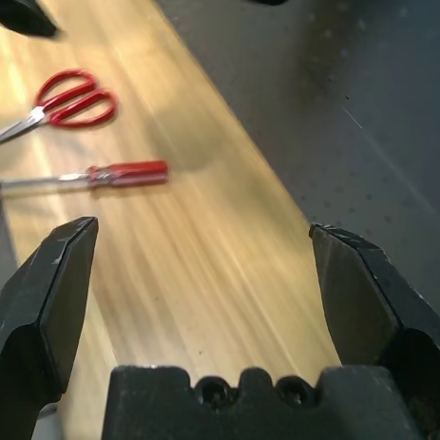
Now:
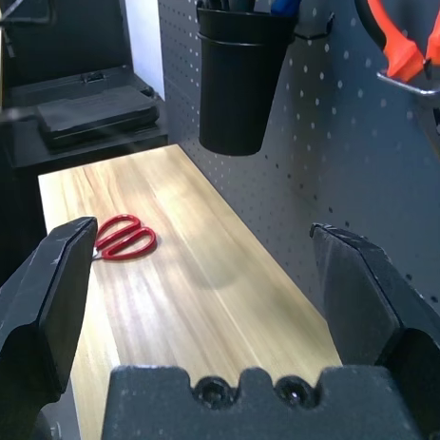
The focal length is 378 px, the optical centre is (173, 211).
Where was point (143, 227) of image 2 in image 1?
[99, 89]
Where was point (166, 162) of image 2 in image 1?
[127, 6]
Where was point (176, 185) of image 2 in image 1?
[140, 39]
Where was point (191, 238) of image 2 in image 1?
[159, 109]
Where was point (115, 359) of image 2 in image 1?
hidden
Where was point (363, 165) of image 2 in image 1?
[420, 40]
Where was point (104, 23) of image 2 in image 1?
out of view
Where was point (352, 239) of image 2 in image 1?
on the gripper
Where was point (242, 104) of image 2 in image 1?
out of view
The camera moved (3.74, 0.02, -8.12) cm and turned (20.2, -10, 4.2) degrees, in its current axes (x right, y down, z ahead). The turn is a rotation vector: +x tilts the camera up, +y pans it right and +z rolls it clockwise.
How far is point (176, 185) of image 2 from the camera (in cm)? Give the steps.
Match in image 1: (140, 39)
Lens distortion: small
Without the rotation = (140, 39) rotated by (-20.2, 10, -4.2) degrees = (200, 183)
Parallax in x = 200 - 176 = 24 px
Pixels from centre = 200 - 173 = 27 px
Depth = (focal length * move right - pixels from centre * move ahead) / parallax = (378 * 3.74 - 27 * (-8.12)) / 24 = (1413.72 - (-219.24)) / 24 = 1632.96 / 24 = 68.0 cm
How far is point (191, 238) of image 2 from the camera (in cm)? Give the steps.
Match in image 1: (159, 109)
Lens distortion: small
Without the rotation = (159, 109) rotated by (-20.2, 10, -4.2) degrees = (223, 244)
Parallax in x = 223 - 191 = 32 px
Pixels from centre = 223 - 173 = 50 px
Depth = (focal length * move right - pixels from centre * move ahead) / parallax = (378 * 3.74 - 50 * (-8.12)) / 32 = (1413.72 - (-406)) / 32 = 1819.72 / 32 = 56.9 cm
